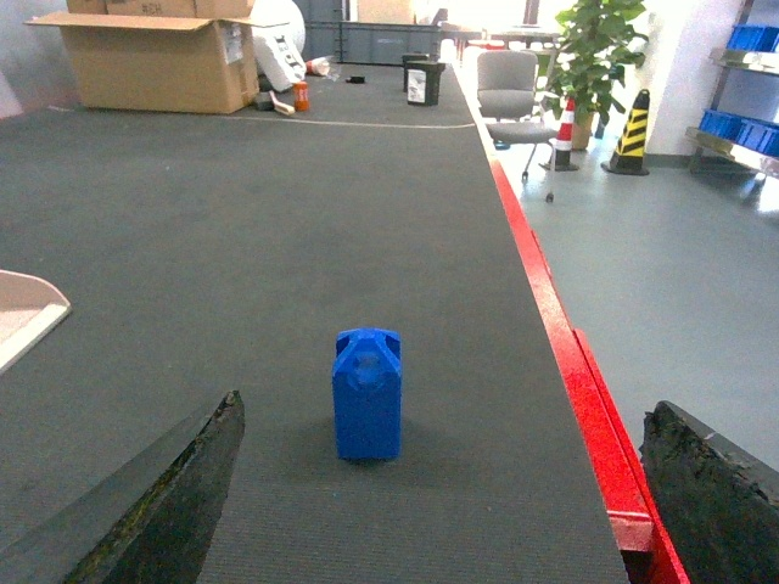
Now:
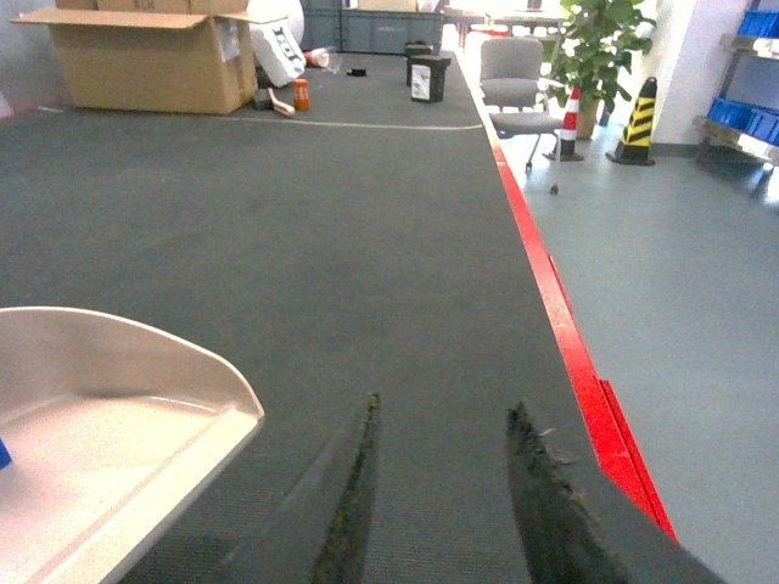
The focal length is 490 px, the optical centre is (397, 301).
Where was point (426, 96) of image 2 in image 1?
[422, 99]
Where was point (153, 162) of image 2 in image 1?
[158, 153]
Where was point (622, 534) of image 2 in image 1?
on the gripper
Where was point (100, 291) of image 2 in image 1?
[108, 256]
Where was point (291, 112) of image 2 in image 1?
[291, 112]
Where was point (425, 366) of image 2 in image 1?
[410, 317]
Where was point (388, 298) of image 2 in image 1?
[379, 264]
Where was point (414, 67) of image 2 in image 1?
[410, 72]
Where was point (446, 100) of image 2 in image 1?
[441, 103]
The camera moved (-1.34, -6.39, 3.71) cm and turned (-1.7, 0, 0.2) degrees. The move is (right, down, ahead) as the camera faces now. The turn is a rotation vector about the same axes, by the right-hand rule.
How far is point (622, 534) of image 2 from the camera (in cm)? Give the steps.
Match in image 1: it moves with the camera, so can't triangulate
Estimated depth: about 6.4 cm
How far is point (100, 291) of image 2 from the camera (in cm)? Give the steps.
Match in image 1: (108, 256)
Lens distortion: small
Corrected for the turn = (108, 256) rotated by (1.7, 0, -0.2) degrees = (107, 242)
Disparity in y = 242 - 291 = -49 px
Pixels from centre = 242 - 301 = -59 px
Depth = (focal length * move down - pixels from centre * move ahead) / disparity = (490 * (-6.39) - (-59) * 3.71) / (-49) = (-3131.1 - (-218.89)) / (-49) = -2912.21 / (-49) = 59.4 cm
